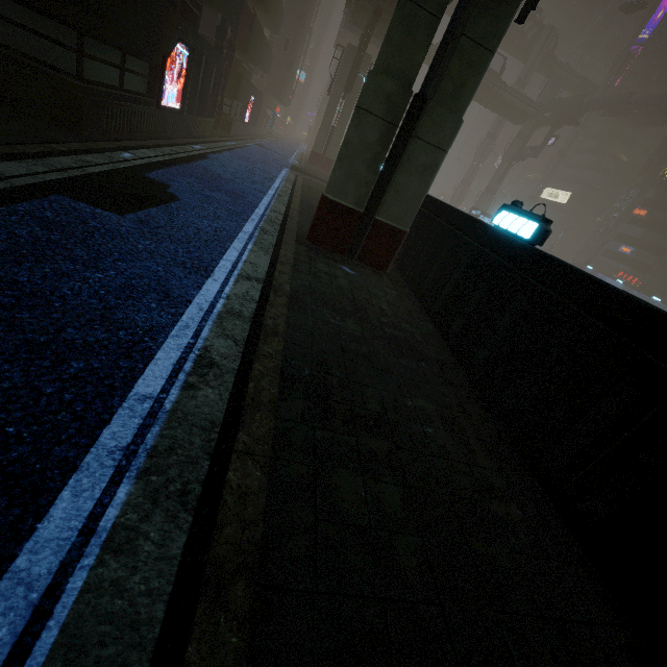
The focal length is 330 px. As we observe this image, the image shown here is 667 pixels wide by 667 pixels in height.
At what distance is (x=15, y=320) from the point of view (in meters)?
2.64

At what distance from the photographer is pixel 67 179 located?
17.6 ft

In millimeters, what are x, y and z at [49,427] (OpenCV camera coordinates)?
(-1753, 582, 2059)

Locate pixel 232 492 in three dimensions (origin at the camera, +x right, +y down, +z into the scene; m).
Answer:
(-0.65, 1.03, 2.15)

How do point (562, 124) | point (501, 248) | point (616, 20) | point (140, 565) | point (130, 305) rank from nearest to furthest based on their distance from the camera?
point (140, 565) < point (130, 305) < point (501, 248) < point (562, 124) < point (616, 20)

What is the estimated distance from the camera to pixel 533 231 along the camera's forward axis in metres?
4.95

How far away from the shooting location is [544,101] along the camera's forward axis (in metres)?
48.9

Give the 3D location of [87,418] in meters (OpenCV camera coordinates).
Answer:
(-1.63, 0.56, 2.20)

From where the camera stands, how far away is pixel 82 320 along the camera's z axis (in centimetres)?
293

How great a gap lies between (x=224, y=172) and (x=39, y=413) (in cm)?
1083

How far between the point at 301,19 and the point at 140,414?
44.7m

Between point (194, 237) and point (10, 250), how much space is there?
8.07 feet

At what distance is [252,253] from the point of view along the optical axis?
5.89 meters

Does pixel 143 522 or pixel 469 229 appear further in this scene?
pixel 469 229

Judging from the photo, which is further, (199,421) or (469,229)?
(469,229)

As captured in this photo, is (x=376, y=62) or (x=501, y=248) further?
(x=376, y=62)

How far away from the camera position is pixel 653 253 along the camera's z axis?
5172 cm

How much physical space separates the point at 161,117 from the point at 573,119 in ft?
202

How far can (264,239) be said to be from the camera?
6.84 meters

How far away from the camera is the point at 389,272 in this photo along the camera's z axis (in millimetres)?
8617

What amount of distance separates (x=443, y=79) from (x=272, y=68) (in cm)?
3766

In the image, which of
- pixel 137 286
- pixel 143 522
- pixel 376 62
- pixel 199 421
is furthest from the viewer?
pixel 376 62

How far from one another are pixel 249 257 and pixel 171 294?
2082 millimetres
